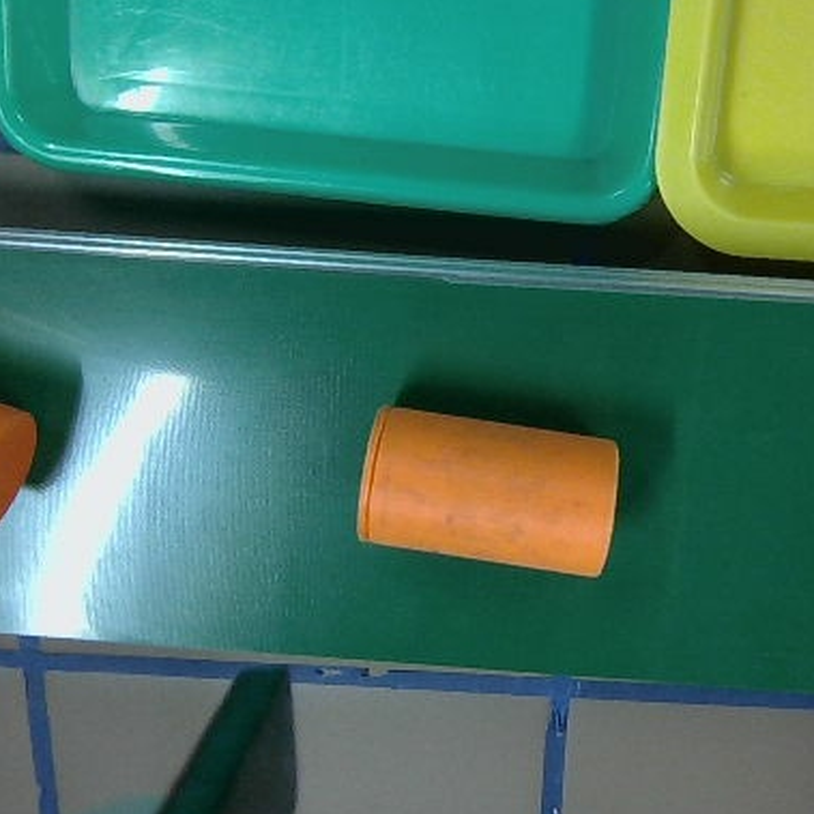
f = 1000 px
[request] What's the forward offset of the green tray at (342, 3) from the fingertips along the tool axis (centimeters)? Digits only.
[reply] 23.1
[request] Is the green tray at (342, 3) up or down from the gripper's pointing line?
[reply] up
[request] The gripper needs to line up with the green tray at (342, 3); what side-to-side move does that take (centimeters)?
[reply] 7.7 left
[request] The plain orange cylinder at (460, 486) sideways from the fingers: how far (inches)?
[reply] 1.2 left
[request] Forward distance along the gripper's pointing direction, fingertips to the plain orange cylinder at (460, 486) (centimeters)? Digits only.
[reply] 15.3
